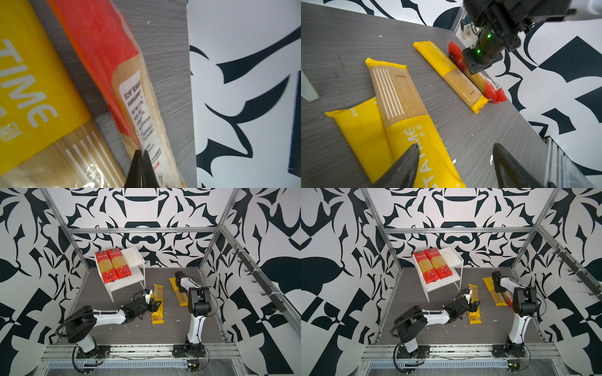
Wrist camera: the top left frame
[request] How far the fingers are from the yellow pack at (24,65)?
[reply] 10.6 centimeters
